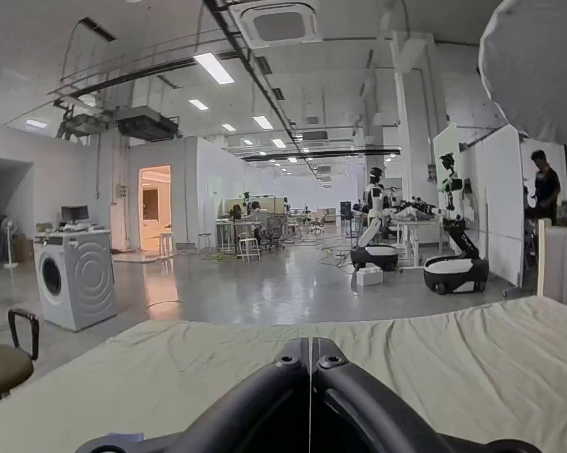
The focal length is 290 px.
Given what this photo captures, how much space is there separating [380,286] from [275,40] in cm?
348.6

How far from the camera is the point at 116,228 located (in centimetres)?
698.2

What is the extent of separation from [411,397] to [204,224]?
23.538 feet

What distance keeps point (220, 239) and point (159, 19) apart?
5.445m

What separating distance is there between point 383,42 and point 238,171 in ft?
16.808

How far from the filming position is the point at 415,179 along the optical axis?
5640 mm

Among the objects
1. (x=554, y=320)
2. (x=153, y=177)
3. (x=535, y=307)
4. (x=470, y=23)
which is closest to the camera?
(x=554, y=320)

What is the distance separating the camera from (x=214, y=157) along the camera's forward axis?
25.812 ft

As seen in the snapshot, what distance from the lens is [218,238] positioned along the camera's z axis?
752.4 centimetres

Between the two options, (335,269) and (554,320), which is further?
(335,269)

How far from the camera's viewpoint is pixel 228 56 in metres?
4.527

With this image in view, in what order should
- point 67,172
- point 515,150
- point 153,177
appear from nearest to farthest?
point 515,150, point 67,172, point 153,177

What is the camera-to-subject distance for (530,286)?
2328 mm

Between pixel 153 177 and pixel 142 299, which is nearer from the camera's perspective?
pixel 142 299

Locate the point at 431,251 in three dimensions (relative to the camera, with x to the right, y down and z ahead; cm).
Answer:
(275.6, 48.8, 501.7)

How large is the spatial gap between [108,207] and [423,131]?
787.1 centimetres

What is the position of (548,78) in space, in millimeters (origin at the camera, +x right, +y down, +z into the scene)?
(1182, -663, 833)

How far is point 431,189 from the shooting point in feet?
18.254

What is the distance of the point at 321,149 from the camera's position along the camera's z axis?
26.350 feet

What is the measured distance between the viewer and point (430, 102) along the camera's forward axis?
18.240 ft

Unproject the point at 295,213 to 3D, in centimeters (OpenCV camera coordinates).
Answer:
(30.7, -34.2, 749.7)

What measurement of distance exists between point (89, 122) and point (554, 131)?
8.550 metres

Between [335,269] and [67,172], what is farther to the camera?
[67,172]
